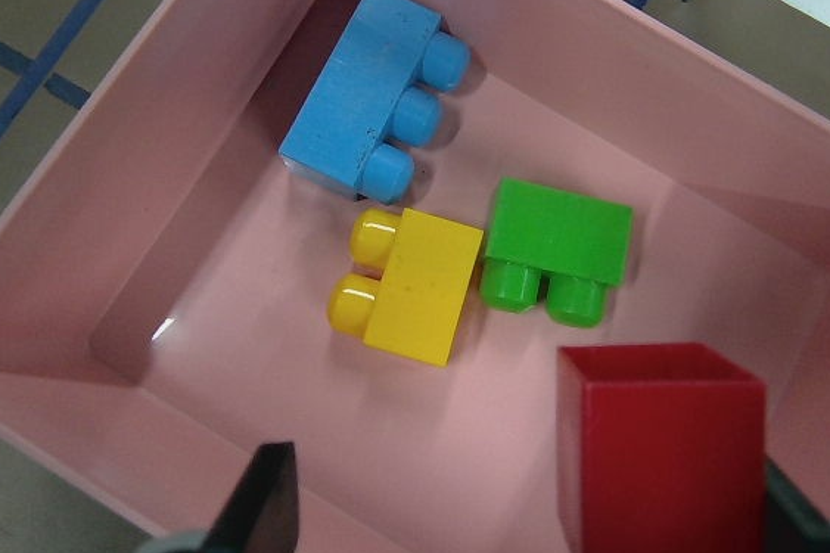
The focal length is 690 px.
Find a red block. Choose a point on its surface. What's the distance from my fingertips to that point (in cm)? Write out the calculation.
Where the fingertips would meet: pixel (501, 454), depth ~ 16.0 cm
Red block: pixel (659, 428), depth ~ 12.5 cm
Ahead = object depth - fingertip depth = 12.5 - 16.0 = -3.5 cm
Right of the fingertips ~ 2.6 cm
Down from the fingertips ~ -1.8 cm
Straight-line distance = sqrt(ahead**2 + right**2 + down**2) = sqrt((-3.5)**2 + 2.6**2 + (-1.8)**2) = 4.7 cm
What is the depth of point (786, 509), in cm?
11.5
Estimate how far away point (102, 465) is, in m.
0.231
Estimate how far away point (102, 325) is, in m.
0.320
